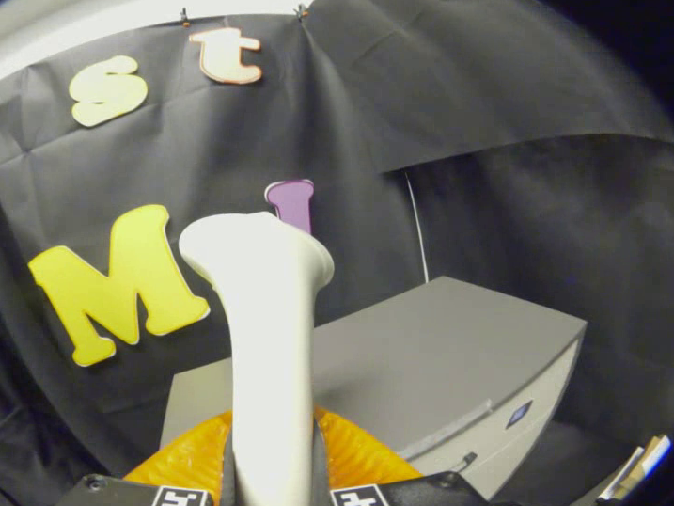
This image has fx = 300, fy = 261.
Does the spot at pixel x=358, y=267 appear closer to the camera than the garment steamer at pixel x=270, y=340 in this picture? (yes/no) No.
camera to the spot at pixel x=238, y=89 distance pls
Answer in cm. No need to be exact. The spot at pixel x=238, y=89 lies at roughly 65 centimeters from the camera.
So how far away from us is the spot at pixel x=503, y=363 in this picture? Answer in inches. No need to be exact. The z-distance from the camera to the spot at pixel x=503, y=363 is 11 inches.
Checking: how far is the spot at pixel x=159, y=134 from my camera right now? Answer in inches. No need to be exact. Relative to the camera, the spot at pixel x=159, y=134 sits at a depth of 22 inches.
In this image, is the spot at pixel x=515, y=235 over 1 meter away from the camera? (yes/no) No.
